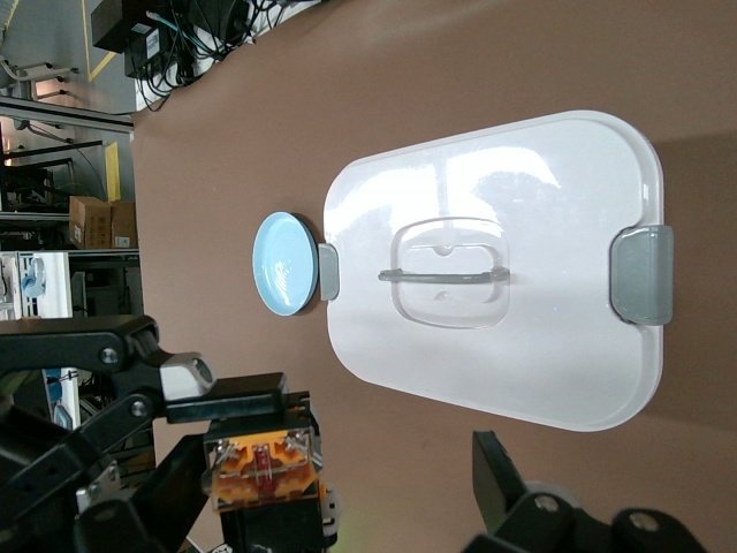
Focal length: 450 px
The estimated depth of the spot at (441, 171) from the camera is 39.3cm.
The distance from the camera to the spot at (287, 224) is 77.3cm.
The scene depth at the spot at (651, 483) is 43.3cm.
